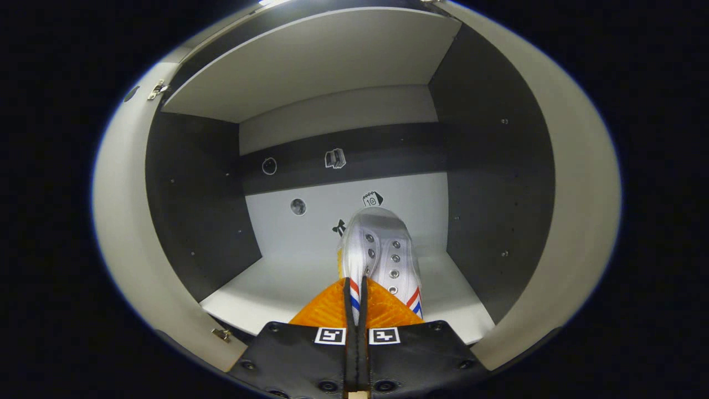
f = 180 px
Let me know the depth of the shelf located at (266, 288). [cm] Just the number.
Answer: 28.8
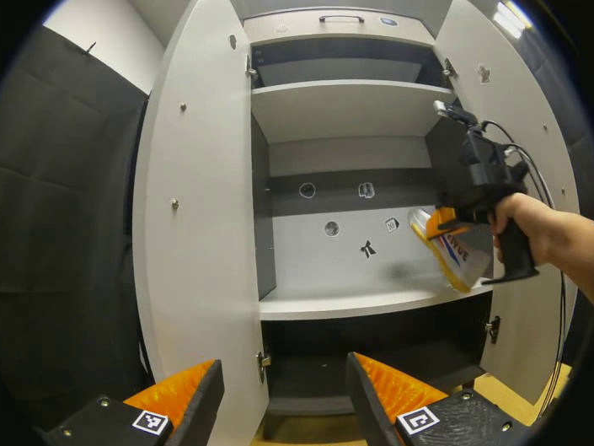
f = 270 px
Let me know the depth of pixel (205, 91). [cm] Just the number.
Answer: 26.5
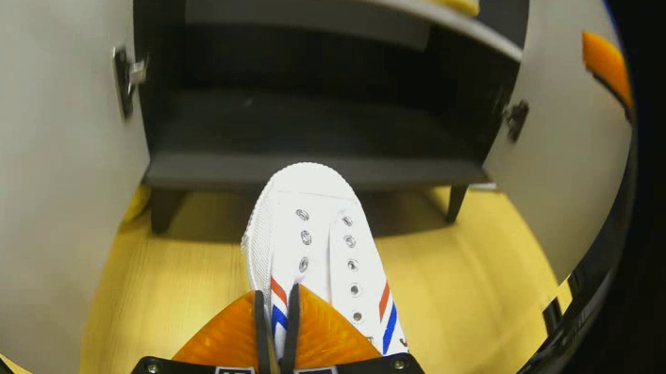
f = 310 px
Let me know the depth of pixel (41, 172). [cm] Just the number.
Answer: 8.1
